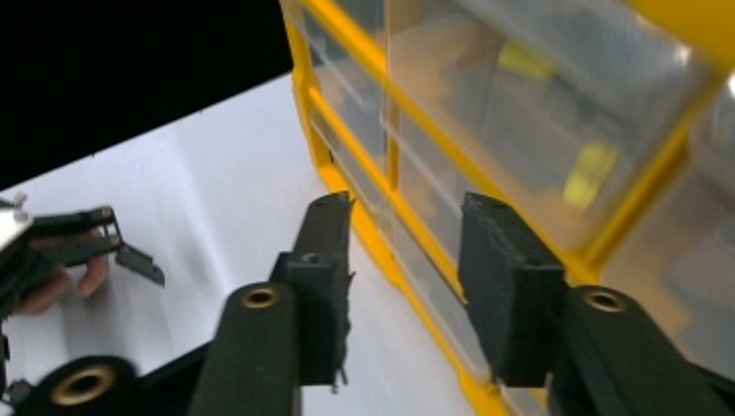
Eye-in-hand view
A string stretched from pixel x=227, y=288 to pixel x=250, y=350 would measure 34.7 centimeters.
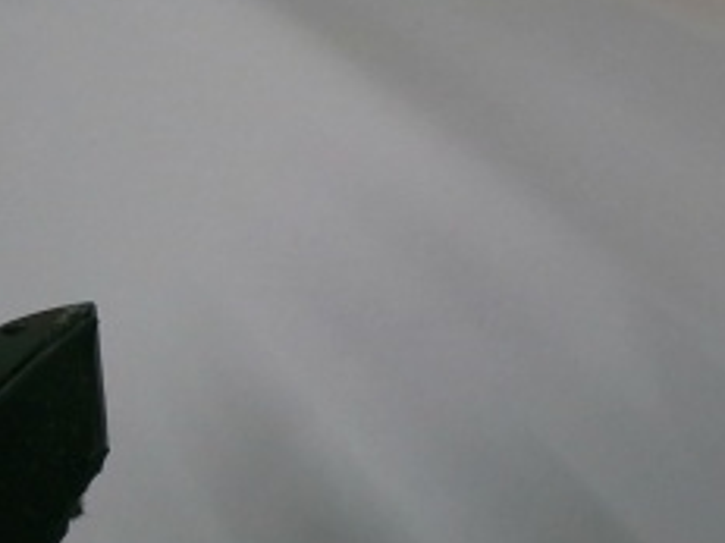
A string stretched from pixel x=240, y=39 to pixel x=368, y=227 would measure 9.2 centimeters.
